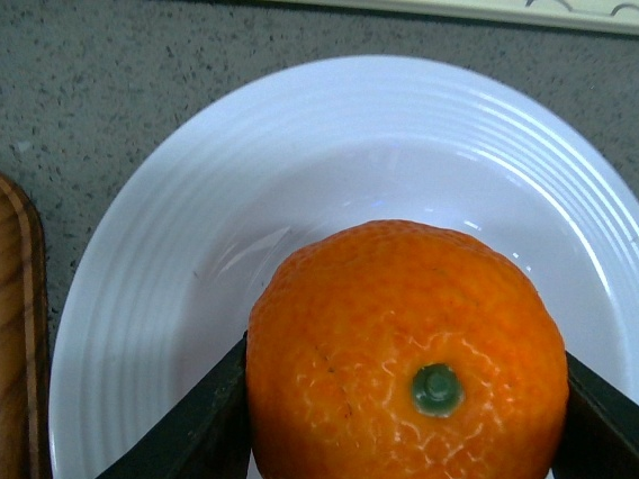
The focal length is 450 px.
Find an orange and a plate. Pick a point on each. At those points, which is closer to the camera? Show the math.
Orange: at (377, 303), depth ≈ 7.4 cm
Plate: at (324, 146), depth ≈ 15.2 cm
Depths: 7.4 < 15.2
Answer: orange
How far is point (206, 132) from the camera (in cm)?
13.7
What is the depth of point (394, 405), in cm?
7.1
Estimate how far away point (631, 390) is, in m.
0.17
